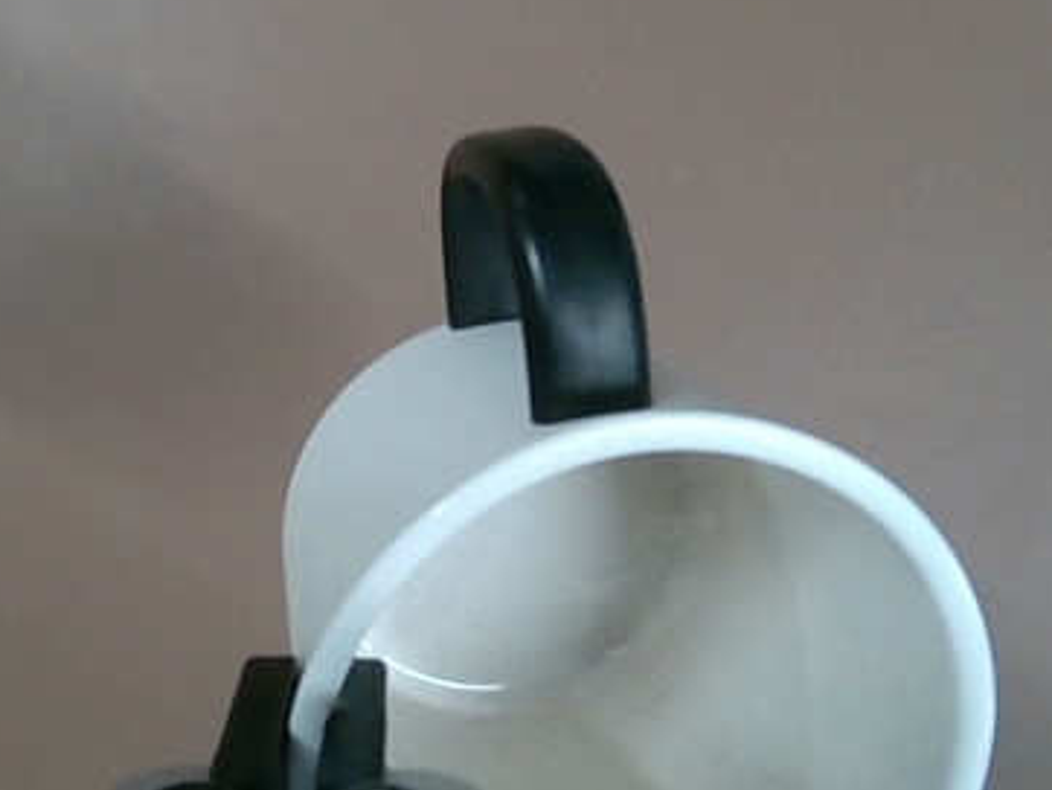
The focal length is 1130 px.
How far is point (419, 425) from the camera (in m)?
0.165
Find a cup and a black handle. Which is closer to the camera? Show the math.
Cup: pixel (652, 608), depth: about 21.3 cm
Black handle: pixel (536, 236), depth: about 14.1 cm
Depths: 14.1 < 21.3
Closer to the camera: black handle
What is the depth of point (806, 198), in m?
0.421
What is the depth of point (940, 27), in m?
0.417
